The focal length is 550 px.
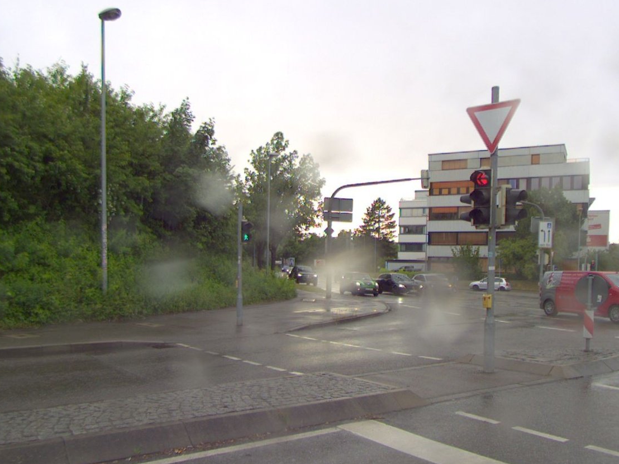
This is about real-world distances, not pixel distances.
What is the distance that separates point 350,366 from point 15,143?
11641mm

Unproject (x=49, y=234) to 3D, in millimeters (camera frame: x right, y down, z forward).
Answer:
(-8045, 69, 16691)

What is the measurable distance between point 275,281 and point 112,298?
10352mm

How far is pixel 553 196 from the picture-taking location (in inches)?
2388

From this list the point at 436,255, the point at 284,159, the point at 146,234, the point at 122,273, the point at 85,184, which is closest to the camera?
the point at 122,273

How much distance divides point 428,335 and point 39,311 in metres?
9.30

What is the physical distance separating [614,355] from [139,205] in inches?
685

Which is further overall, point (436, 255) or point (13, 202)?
point (436, 255)

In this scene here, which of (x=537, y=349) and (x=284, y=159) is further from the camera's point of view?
(x=284, y=159)

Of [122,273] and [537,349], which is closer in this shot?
[537,349]

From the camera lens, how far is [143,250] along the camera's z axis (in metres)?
19.1

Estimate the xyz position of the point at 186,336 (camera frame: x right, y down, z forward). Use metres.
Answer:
(-2.70, 2.20, 11.80)

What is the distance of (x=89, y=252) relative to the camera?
628 inches

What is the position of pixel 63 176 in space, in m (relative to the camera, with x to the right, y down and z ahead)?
(-7.93, -1.71, 17.48)

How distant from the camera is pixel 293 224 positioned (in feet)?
157

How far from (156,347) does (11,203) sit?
7.22 meters

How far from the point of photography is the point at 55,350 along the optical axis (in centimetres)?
957

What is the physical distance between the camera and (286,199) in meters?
48.2

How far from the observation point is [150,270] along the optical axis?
18266 millimetres

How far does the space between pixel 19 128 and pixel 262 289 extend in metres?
10.9

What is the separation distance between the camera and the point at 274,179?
4747 centimetres

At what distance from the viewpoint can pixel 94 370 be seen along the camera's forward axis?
47.1ft

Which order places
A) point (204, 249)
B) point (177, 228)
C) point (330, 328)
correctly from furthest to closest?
point (204, 249) > point (177, 228) > point (330, 328)
